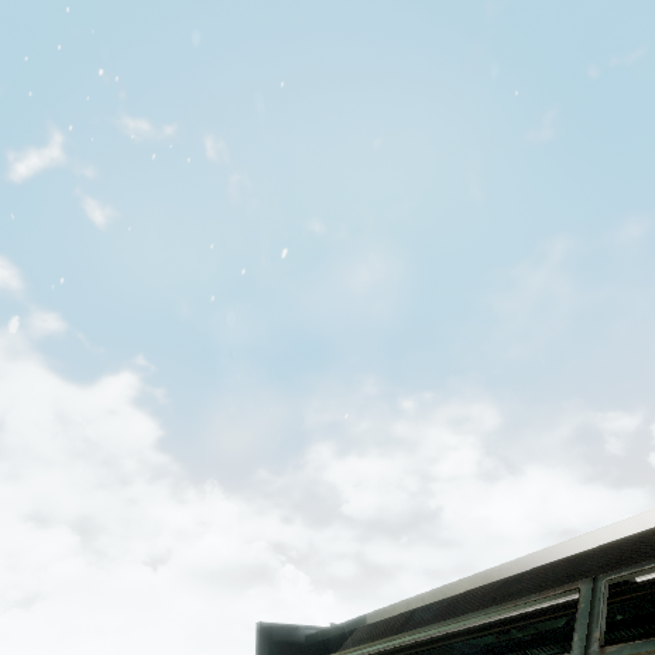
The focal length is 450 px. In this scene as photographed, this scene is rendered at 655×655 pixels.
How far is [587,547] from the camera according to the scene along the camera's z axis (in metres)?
5.19

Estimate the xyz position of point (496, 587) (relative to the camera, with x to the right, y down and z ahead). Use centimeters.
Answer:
(204, 327, 546)

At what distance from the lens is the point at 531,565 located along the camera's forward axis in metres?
5.61

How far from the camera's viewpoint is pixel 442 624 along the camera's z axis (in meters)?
4.06

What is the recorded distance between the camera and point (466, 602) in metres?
5.59

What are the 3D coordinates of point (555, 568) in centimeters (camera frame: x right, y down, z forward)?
(251, 275, 502)

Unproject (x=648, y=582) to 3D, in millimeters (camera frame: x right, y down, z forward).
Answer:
(2371, 1947, 3407)

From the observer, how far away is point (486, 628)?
439cm

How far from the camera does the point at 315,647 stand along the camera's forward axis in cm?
768

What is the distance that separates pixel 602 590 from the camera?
3101 millimetres

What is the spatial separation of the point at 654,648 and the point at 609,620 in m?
5.38

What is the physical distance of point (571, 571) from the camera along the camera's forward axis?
4.75 m

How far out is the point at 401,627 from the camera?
20.0ft
